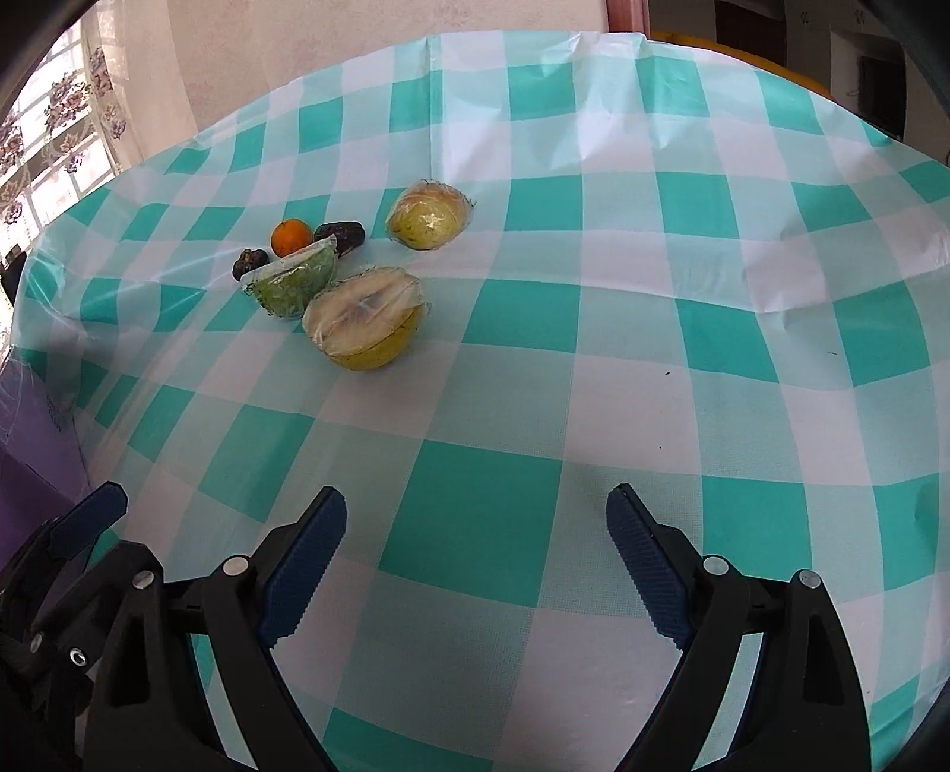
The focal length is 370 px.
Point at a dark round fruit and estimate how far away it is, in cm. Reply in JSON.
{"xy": [249, 261], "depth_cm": 26.3}
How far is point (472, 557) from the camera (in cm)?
11.9
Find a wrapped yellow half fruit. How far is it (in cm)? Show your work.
Pixel: (365, 323)
Opposite edges: (319, 349), (421, 289)
Apparent size = √((421 − 319)² + (349 − 289)²) = 118 px
Physical size ≈ 5.5 cm
Depth = focal length × physical size / apparent size = 370 × 5.5 / 118 = 17.2 cm
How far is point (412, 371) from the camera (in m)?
0.177
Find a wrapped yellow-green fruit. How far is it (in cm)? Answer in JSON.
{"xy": [428, 214], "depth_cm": 23.7}
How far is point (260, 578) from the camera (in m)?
0.065
